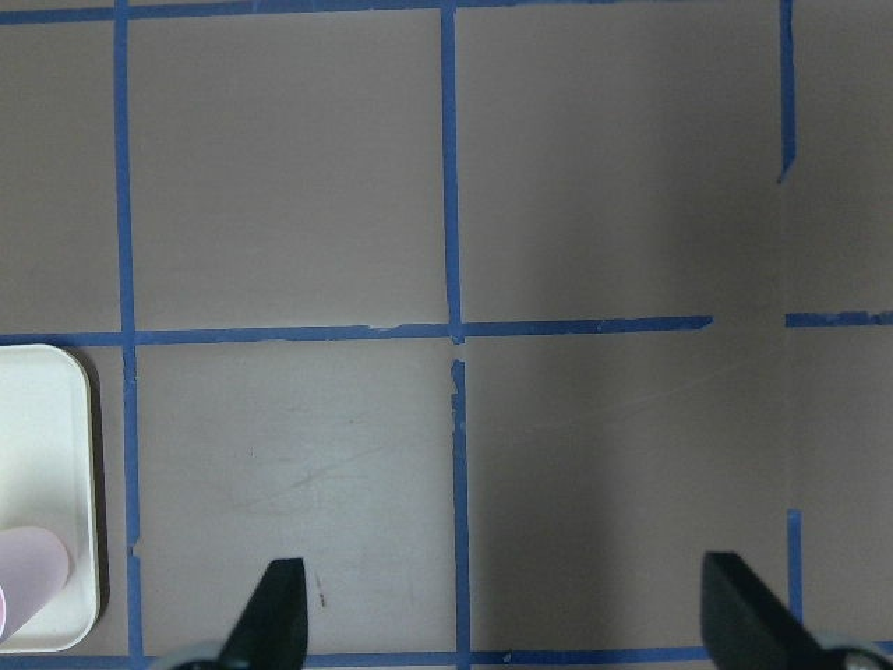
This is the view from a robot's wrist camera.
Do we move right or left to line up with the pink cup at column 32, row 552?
left
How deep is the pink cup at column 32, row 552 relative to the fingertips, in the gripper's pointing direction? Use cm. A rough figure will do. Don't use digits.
twenty-seven centimetres
